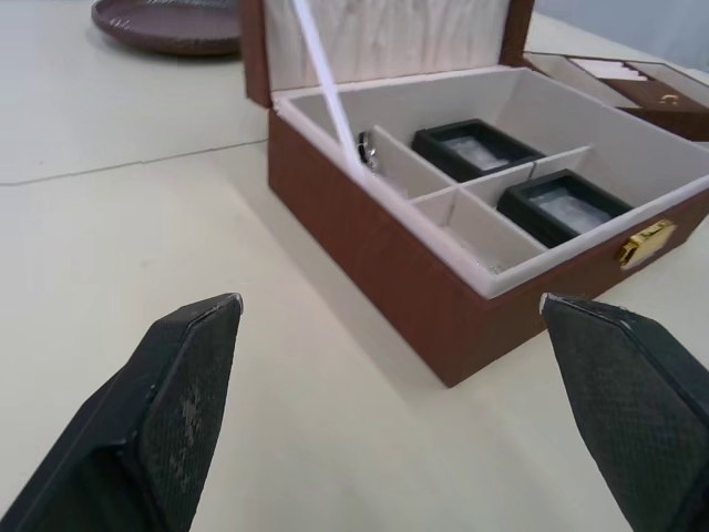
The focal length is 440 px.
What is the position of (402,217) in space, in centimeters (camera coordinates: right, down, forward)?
(1.9, -1.9, 17.8)

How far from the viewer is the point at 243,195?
27.4cm

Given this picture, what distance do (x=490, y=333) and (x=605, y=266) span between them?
83 mm

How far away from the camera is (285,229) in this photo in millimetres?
253

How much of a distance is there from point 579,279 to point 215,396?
0.555 ft

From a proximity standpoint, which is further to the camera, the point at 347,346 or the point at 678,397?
the point at 347,346

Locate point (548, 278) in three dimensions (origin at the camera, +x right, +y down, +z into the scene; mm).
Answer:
(74, 5, 167)

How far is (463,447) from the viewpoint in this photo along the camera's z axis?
16.8cm

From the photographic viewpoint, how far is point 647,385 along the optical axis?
0.217 feet

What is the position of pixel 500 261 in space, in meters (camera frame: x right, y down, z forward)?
(0.079, -0.002, 0.239)

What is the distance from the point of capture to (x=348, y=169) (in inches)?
7.91

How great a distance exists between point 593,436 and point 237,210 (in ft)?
0.739

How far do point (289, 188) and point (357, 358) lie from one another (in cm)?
11.3

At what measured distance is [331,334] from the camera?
0.202 meters

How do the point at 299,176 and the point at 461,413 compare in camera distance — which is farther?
the point at 299,176

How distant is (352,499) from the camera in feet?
0.487

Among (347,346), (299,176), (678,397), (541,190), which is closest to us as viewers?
(678,397)

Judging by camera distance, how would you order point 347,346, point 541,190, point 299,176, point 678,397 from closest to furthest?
point 678,397
point 347,346
point 299,176
point 541,190

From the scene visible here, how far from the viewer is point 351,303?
21.6cm

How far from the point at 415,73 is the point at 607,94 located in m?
0.251

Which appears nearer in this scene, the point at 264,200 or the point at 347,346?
the point at 347,346

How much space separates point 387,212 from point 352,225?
2.9 cm

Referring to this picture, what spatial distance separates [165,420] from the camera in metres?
0.061
